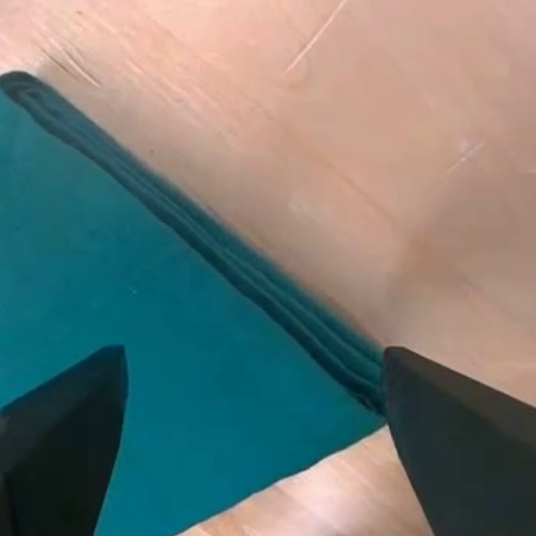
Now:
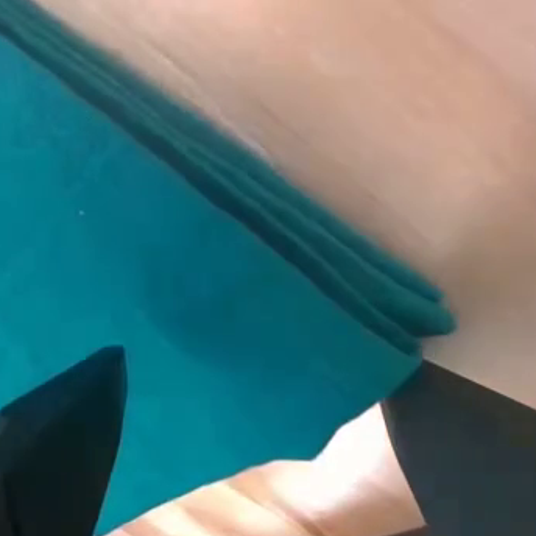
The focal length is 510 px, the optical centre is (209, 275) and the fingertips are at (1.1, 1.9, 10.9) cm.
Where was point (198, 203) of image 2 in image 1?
[227, 291]
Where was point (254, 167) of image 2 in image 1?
[265, 263]
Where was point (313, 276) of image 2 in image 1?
[305, 345]
